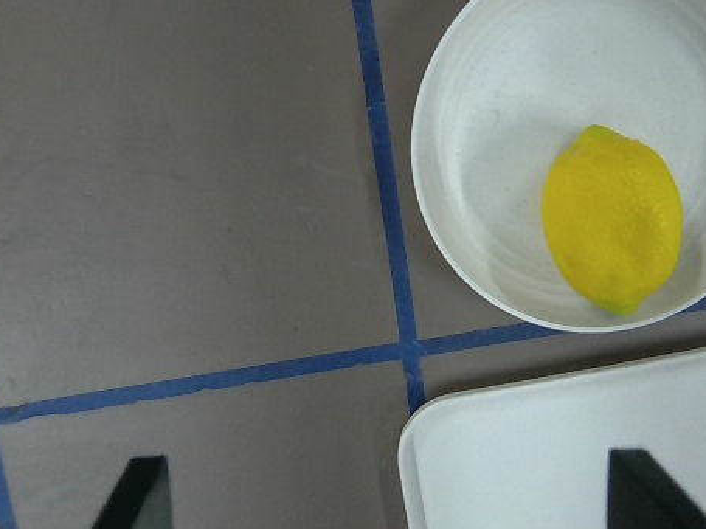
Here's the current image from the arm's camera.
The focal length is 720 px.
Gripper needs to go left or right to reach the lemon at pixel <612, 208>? Right
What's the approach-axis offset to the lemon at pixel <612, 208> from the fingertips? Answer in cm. 18.0 centimeters
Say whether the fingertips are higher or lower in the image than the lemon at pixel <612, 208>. Lower
